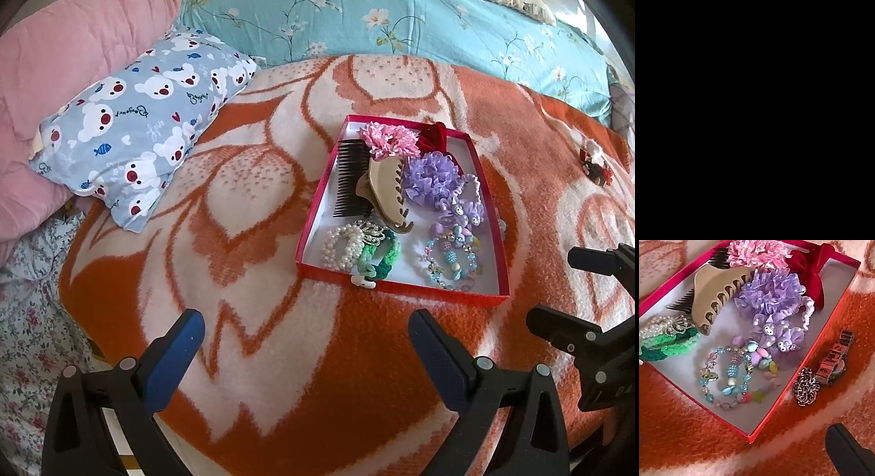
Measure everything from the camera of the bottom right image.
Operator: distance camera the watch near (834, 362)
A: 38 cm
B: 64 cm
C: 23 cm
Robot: C
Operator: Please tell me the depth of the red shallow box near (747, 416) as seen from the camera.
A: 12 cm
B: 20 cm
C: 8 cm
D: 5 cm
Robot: B
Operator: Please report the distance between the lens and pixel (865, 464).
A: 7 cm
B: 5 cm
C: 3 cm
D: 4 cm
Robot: A
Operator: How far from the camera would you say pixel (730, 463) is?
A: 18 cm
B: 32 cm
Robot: A
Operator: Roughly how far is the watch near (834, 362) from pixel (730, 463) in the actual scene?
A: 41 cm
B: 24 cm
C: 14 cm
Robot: C
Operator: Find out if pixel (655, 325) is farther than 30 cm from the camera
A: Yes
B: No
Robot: B
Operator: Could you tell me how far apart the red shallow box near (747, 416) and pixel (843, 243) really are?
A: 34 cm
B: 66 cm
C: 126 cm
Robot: A
